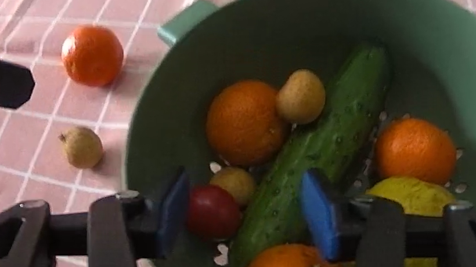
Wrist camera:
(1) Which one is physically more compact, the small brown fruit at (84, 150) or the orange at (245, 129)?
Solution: the small brown fruit
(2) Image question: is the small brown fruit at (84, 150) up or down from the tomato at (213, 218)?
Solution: up
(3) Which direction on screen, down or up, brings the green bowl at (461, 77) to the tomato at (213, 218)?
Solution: down
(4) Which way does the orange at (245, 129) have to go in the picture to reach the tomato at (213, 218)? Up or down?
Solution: down
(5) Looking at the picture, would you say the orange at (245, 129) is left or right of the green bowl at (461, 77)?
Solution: left
